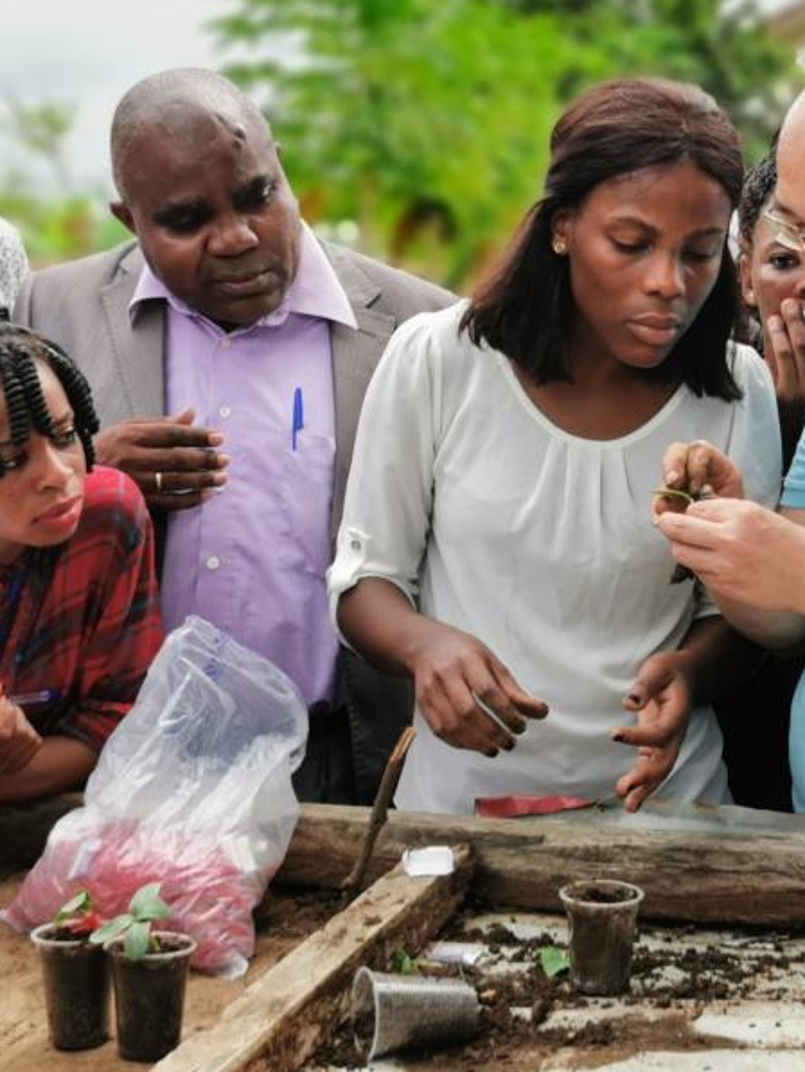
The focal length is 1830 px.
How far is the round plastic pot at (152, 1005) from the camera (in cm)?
209.1
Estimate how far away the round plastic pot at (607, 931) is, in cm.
213.9
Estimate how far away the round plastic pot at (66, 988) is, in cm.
213.3
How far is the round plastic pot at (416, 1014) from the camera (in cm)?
196.4
